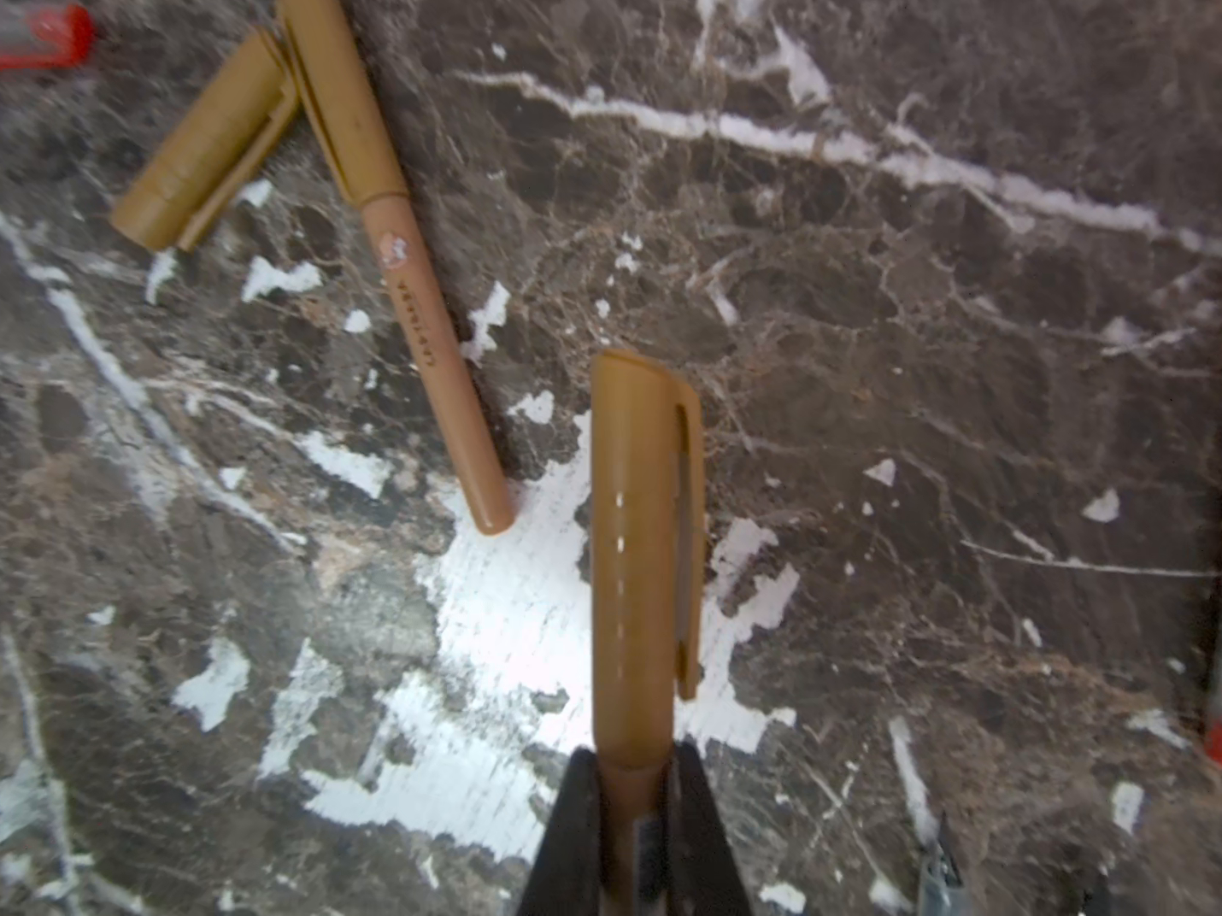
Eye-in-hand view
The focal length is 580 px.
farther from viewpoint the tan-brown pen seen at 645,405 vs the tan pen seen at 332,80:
tan pen
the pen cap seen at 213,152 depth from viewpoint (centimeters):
14
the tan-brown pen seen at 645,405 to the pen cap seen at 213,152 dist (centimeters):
13
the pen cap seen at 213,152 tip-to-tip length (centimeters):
6
